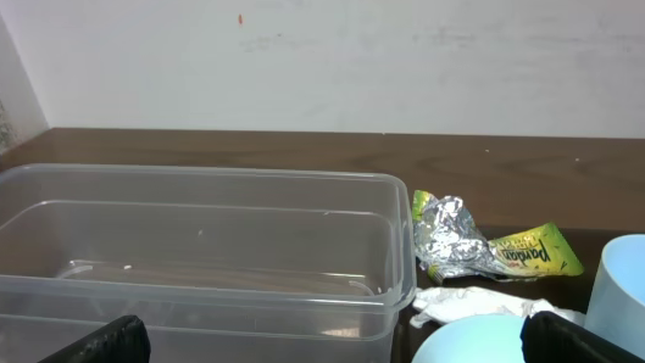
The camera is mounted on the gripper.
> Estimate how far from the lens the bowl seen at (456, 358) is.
236mm.
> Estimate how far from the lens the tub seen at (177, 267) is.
361mm.
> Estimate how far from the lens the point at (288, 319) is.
203mm.
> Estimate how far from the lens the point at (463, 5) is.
517mm.
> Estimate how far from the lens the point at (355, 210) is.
308mm.
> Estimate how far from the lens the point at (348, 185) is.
299mm.
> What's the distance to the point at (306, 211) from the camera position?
316mm.
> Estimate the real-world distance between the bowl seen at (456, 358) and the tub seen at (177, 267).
250mm.
